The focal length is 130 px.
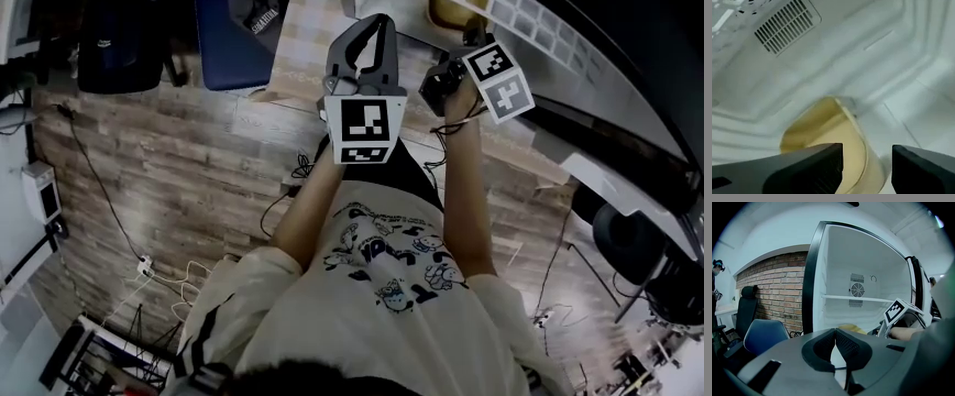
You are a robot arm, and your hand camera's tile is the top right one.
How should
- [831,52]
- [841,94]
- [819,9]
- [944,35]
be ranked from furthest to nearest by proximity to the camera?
1. [841,94]
2. [831,52]
3. [819,9]
4. [944,35]

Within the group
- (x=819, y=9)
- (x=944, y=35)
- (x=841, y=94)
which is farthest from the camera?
(x=841, y=94)

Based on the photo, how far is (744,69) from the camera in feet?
0.716

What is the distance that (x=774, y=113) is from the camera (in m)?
0.258

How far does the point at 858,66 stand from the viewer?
0.216 metres

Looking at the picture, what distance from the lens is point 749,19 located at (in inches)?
6.82

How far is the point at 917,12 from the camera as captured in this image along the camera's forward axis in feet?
0.465

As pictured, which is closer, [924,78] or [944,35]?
[944,35]

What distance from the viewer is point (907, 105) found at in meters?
0.185

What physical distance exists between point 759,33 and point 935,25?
0.256m

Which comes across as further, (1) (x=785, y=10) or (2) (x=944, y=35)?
(1) (x=785, y=10)

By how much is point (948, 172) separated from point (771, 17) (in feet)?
0.827

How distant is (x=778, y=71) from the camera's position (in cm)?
22.1

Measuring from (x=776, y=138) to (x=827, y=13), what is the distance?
0.262 m

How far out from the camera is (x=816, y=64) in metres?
0.216

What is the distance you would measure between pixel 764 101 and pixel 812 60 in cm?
12.0

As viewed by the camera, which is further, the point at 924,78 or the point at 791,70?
the point at 791,70

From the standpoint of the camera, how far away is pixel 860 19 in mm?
180

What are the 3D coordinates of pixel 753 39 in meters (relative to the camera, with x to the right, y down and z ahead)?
(-0.129, -0.086, 0.195)

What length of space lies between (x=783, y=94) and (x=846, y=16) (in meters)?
0.166

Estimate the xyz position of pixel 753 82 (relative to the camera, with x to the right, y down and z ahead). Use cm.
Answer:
(-14.0, -2.3, 22.9)

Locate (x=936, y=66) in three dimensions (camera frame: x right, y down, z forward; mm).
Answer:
(163, -47, 169)

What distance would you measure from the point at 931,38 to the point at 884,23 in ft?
0.253
